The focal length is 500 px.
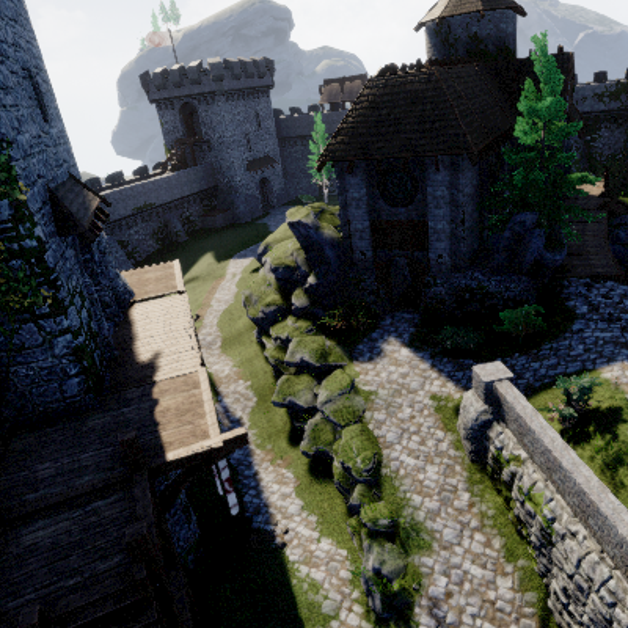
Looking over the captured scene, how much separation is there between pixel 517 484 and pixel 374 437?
5.53 m

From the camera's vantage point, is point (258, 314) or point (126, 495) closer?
point (126, 495)

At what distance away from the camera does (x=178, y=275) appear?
957 inches

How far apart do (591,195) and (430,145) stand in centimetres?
1949

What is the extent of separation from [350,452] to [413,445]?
87.2 inches

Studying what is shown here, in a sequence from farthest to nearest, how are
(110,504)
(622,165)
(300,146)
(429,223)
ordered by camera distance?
(300,146) > (622,165) > (429,223) > (110,504)

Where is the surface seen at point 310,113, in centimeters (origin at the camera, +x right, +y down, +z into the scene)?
(-43, -2638, 6636)

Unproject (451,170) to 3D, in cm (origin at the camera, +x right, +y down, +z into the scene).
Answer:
(578, -603, 2086)

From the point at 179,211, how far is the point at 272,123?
1761cm

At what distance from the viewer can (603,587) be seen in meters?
10.4

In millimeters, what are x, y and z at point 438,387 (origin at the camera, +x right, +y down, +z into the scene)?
(4875, 2830, 19331)

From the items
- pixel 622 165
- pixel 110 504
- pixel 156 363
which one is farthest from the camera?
pixel 622 165

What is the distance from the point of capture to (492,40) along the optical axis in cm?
2909

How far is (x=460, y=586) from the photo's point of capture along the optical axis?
13.5m

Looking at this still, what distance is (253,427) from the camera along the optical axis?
22489 millimetres

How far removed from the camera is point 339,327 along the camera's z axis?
24401 mm

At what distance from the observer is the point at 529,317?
19.3 meters

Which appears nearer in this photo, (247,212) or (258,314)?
(258,314)

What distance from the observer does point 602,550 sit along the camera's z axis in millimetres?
10880

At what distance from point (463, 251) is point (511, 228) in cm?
219

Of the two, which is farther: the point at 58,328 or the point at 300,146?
the point at 300,146

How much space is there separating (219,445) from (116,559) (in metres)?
3.24

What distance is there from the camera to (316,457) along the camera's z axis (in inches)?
754
